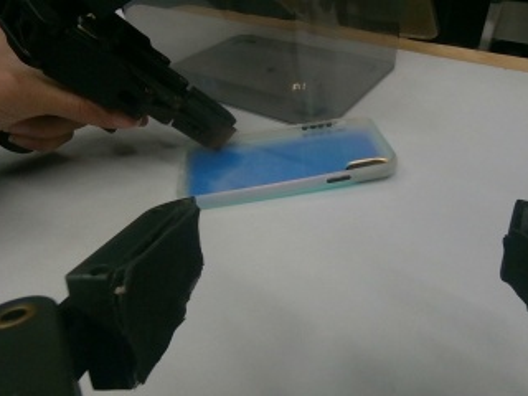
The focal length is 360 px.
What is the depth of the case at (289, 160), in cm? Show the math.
Real size ≈ 15.2 cm
Endpoints: (181, 179), (388, 144)
Apparent size = √((388 − 181)² + (179 − 144)²) = 210 px
Distance = focal length × real size ÷ apparent size = 360 × 15.2 ÷ 210 = 26.1 cm
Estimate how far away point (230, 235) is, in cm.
21.1
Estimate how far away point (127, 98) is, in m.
0.21
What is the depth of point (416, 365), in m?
0.15
